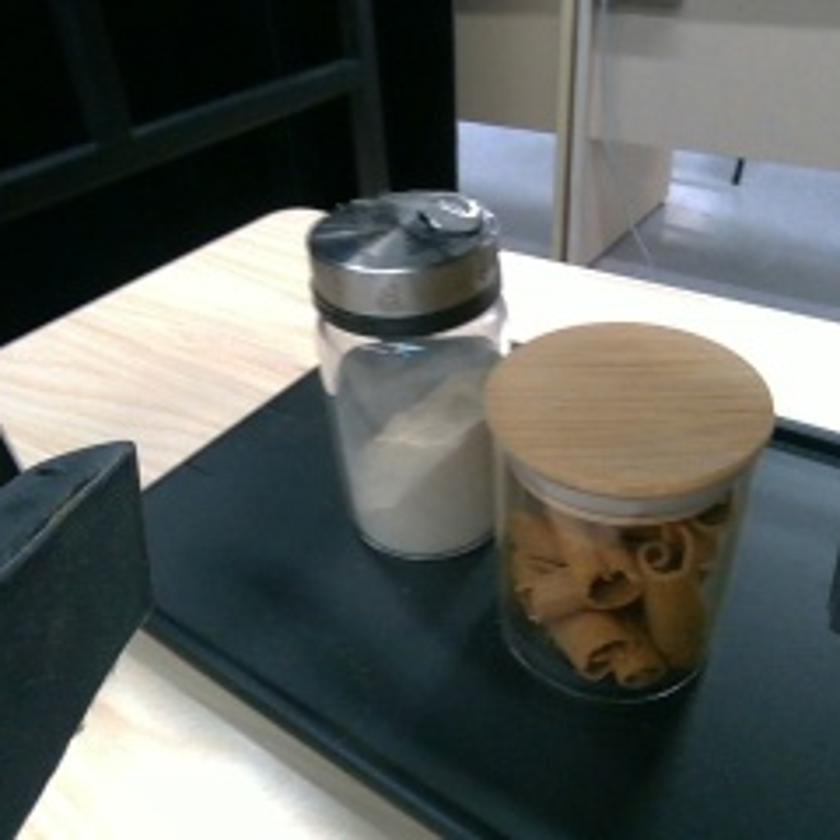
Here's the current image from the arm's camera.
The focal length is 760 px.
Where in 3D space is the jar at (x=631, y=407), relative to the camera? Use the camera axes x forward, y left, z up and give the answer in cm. [17.4, -4.9, 0.4]
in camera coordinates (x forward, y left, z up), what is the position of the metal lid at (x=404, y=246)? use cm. [20.0, 0.3, 4.7]
